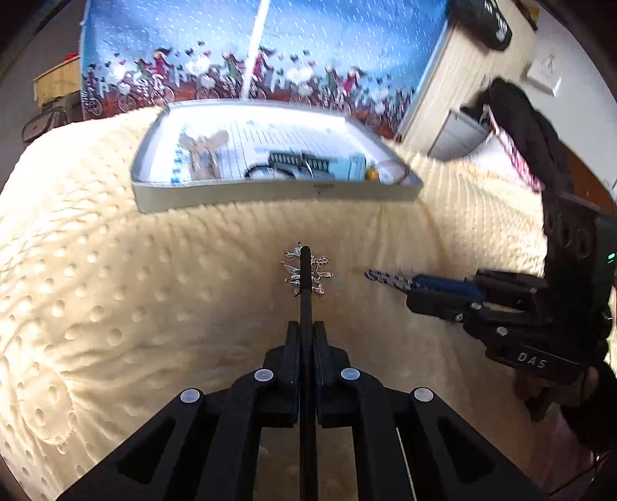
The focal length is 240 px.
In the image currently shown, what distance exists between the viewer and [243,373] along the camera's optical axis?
12.0cm

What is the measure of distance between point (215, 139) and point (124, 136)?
0.168 metres

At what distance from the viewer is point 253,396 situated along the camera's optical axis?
0.065 metres

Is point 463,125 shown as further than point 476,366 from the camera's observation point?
Yes

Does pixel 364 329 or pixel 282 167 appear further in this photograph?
pixel 282 167

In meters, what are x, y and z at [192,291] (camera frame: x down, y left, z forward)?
(0.015, 0.073, 0.143)

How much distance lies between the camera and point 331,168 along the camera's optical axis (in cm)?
24.2

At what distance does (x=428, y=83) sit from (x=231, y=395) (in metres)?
1.379

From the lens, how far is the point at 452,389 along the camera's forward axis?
0.143m

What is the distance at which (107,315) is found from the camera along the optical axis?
0.105 metres

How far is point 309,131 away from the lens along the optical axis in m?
0.359

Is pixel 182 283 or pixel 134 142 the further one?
pixel 134 142

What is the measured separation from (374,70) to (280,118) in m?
0.692

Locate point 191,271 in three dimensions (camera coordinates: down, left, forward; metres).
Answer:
(0.002, 0.079, 0.152)

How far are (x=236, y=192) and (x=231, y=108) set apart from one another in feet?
0.802

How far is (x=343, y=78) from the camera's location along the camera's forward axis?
698mm

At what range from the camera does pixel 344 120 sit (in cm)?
40.7

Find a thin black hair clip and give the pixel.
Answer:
(297, 293)
